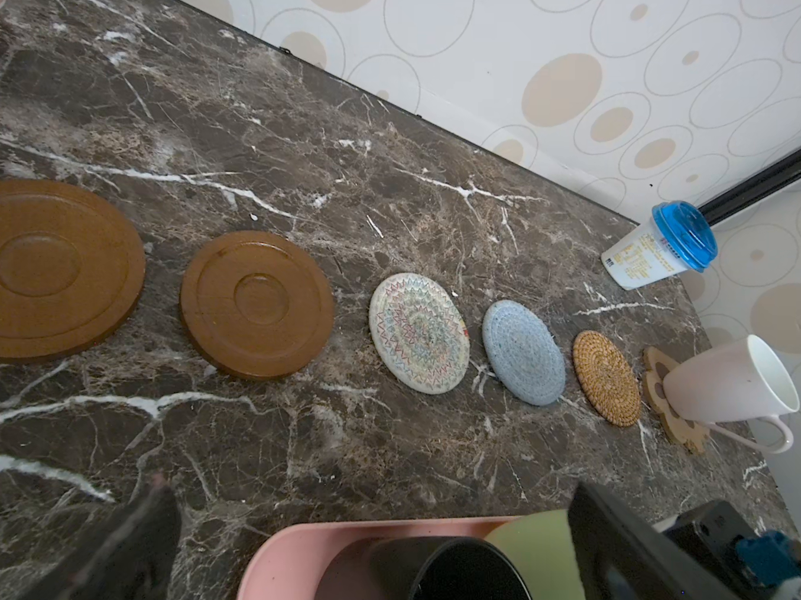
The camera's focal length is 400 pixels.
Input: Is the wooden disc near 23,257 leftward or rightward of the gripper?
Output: Left
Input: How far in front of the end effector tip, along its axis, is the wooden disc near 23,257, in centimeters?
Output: 15cm
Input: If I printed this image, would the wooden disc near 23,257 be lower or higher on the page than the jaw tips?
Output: Higher
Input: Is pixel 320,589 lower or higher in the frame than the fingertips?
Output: Lower
